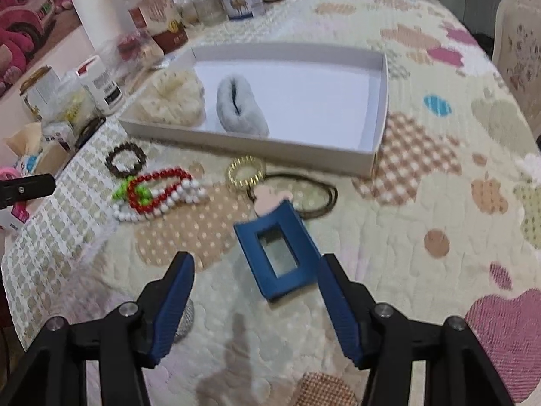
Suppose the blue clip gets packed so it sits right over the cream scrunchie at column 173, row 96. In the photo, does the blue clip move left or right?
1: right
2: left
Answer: 2
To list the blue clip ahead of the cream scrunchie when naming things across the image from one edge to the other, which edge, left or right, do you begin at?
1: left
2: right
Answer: 2
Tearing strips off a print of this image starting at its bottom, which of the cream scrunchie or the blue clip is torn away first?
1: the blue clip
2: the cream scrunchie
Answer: 1
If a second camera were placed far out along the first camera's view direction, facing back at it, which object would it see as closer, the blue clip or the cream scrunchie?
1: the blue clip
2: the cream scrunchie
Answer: 2
